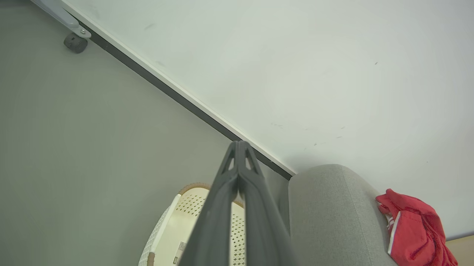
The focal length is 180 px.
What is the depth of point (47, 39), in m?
0.509
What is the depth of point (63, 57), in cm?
51.5
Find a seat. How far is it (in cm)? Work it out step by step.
Position in the image: (330, 218)
Opposite edges: (289, 215), (382, 215)
Size in pixels = 382 - 289 = 93 px
Real size: about 28.6 cm
Distance = focal length * real size / size in pixels = 180 * 28.6 / 93 = 55.4 cm
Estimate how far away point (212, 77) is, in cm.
64.4
